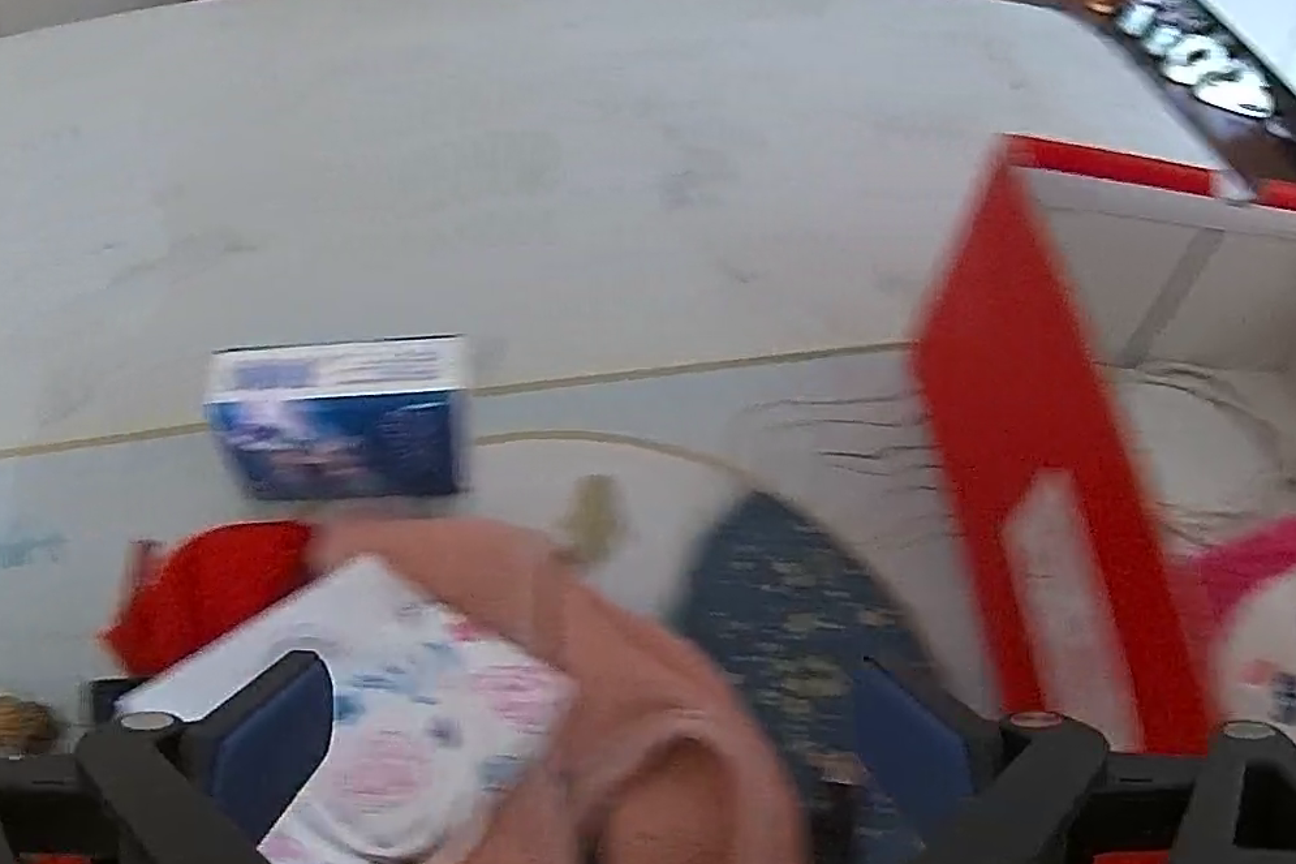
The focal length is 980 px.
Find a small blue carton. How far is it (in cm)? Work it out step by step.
Position in the image: (344, 420)
Opposite edges: (209, 425), (464, 419)
Apparent size = √((464 - 209)² + (425 - 419)²) = 255 px
True size ≈ 7.6 cm
Depth = focal length × true size / apparent size = 980 × 7.6 / 255 = 29.2 cm
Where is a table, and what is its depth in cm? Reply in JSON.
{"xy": [344, 153], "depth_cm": 41.3}
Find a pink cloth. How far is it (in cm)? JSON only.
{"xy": [644, 713], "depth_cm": 24.1}
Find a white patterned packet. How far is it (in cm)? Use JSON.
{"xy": [396, 726], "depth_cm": 23.4}
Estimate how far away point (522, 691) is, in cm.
24.4
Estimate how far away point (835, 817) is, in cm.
24.9
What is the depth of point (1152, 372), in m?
0.36
